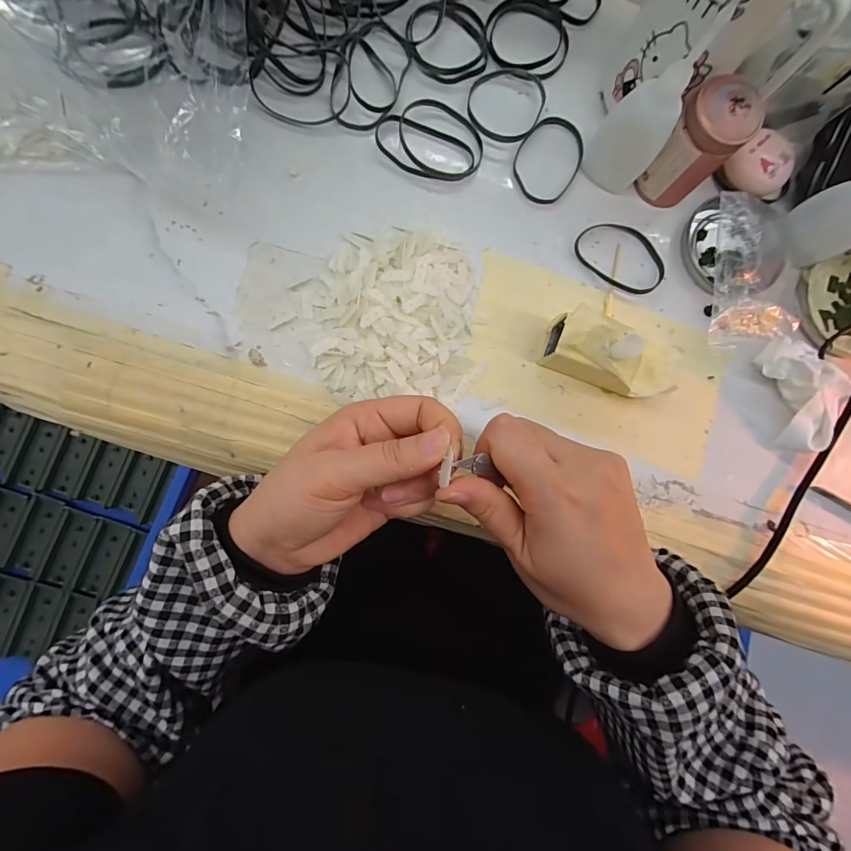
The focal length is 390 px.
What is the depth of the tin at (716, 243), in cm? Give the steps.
Edge pixels: (681, 251), (782, 251)
True span ≈ 7.6 cm
Apparent span = 782 - 681 = 101 px
Distance = focal length · true span / apparent span = 390 · 7.6 / 101 = 29.3 cm
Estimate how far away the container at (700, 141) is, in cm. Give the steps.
Edge pixels: (752, 85), (640, 197)
True span ≈ 11.0 cm
Apparent span = √((752 - 640)² + (197 - 85)²) = 158 px
Distance = focal length · true span / apparent span = 390 · 11.0 / 158 = 27.2 cm
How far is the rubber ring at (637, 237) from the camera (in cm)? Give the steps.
Edge pixels: (585, 228), (660, 285)
True span ≈ 7.0 cm
Apparent span = √((660 - 585)² + (285 - 228)²) = 94 px
Distance = focal length · true span / apparent span = 390 · 7.0 / 94 = 29.0 cm
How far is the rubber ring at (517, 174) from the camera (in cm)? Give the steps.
Edge pixels: (547, 116), (547, 205)
True span ≈ 6.7 cm
Apparent span = 205 - 116 = 89 px
Distance = focal length · true span / apparent span = 390 · 6.7 / 89 = 29.4 cm
